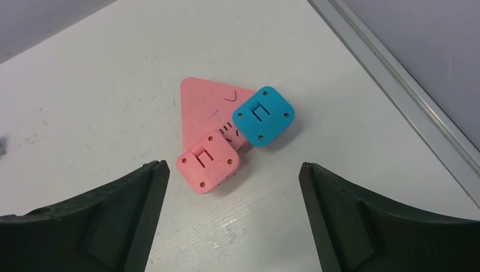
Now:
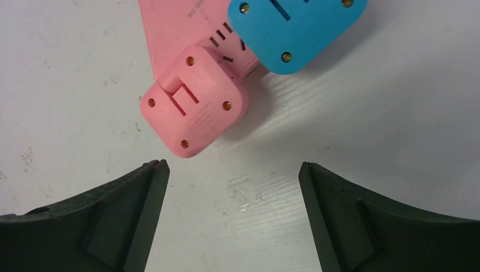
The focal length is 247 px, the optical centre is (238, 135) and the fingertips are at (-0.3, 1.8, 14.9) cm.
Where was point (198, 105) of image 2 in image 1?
[213, 161]
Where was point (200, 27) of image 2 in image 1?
[214, 123]
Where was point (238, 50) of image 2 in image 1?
[234, 136]
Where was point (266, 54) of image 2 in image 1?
[251, 135]
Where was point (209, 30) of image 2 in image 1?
[220, 125]
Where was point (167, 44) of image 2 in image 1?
[195, 131]
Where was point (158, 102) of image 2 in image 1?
[188, 160]
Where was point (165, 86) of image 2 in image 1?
[194, 151]
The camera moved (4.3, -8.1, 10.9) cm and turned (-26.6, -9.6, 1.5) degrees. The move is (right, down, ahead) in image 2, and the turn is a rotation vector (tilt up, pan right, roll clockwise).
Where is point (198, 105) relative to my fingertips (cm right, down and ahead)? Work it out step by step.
Match in image 1: (213, 161)
Lens distortion: small
Corrected for the turn = (213, 161) rotated by (26.6, 9.6, -1.5) degrees = (254, 42)
Disparity in y = 42 - 105 = -63 px
Pixels from centre = 42 - 135 = -93 px
Depth = (focal length * move down - pixels from centre * move ahead) / disparity = (247 * (-8.1) - (-93) * 10.9) / (-63) = (-2000.7 - (-1013.7)) / (-63) = -987 / (-63) = 15.7 cm
Right of the camera = (x - centre x) * depth / focal length = (198 - 238) * 15.7 / 247 = -2.5 cm
Down from the camera = (y - centre y) * depth / focal length = (105 - 135) * 15.7 / 247 = -1.9 cm
From the fingertips = (right, down, depth) - fingertips = (-2.5, -1.9, 15.7) - (-0.3, 1.8, 14.9) = (-2.2, -3.7, 0.8) cm
Would the fingertips close on that exact spot? no
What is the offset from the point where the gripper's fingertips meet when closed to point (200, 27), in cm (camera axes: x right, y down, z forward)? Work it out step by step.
Match in image 1: (214, 123)
Lens distortion: small
Corrected for the turn = (214, 123) rotated by (26.6, 9.6, -1.5) degrees = (254, -4)
Disparity in x = 254 - 200 = 54 px
Pixels from centre = 254 - 238 = 16 px
Depth = (focal length * move right - pixels from centre * move ahead) / disparity = (247 * 4.3 - 16 * 10.9) / 54 = (1062.1 - 174.4) / 54 = 887.7 / 54 = 16.4 cm
Right of the camera = (x - centre x) * depth / focal length = (200 - 238) * 16.4 / 247 = -2.5 cm
Down from the camera = (y - centre y) * depth / focal length = (27 - 135) * 16.4 / 247 = -7.2 cm
From the fingertips = (right, down, depth) - fingertips = (-2.5, -7.2, 16.4) - (-0.3, 1.8, 14.9) = (-2.2, -9.0, 1.5) cm
Would the fingertips close on that exact spot? no
